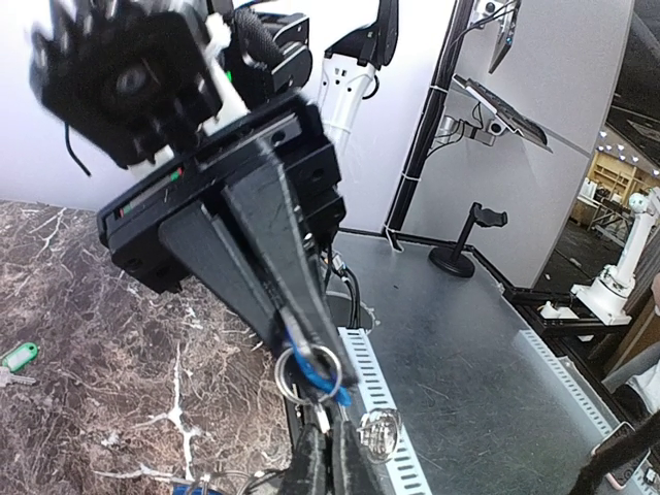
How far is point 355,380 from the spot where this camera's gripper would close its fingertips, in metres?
0.021

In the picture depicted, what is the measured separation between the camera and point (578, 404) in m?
0.423

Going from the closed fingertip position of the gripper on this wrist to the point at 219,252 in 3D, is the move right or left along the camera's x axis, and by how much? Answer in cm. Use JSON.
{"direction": "left", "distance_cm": 3.5}

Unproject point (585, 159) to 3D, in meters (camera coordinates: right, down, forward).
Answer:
(1.016, -0.347, 1.073)

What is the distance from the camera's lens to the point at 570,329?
1.997 feet

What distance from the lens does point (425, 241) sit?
0.858 meters

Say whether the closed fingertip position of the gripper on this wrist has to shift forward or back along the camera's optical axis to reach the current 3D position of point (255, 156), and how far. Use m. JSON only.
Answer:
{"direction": "forward", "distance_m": 0.025}

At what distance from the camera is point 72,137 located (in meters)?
0.571

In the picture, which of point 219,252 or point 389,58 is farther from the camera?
point 389,58

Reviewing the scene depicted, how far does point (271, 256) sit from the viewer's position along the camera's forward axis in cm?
10.9

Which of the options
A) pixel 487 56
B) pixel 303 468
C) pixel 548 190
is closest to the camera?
pixel 303 468

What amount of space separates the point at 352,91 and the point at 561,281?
11.474ft

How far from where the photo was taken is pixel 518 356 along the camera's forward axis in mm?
510

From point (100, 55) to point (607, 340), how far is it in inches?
105.10

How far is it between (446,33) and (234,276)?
73.2cm

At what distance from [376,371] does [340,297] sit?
0.153 meters

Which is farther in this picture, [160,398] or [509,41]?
[509,41]

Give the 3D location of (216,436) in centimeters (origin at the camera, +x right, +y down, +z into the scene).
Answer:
(-9.8, 17.4, 28.8)

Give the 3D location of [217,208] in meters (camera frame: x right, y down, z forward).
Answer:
(-0.036, -0.014, 0.119)

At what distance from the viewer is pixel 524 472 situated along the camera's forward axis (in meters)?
0.305

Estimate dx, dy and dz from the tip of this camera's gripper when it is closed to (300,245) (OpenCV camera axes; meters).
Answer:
(-0.009, -0.055, 0.018)

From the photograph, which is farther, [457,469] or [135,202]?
[457,469]

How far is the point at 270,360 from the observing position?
39.7 cm

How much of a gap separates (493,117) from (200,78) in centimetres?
88.0

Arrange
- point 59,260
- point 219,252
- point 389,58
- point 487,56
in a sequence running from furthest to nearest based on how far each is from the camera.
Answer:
point 487,56 → point 59,260 → point 389,58 → point 219,252

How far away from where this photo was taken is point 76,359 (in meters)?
0.305

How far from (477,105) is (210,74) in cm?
84.6
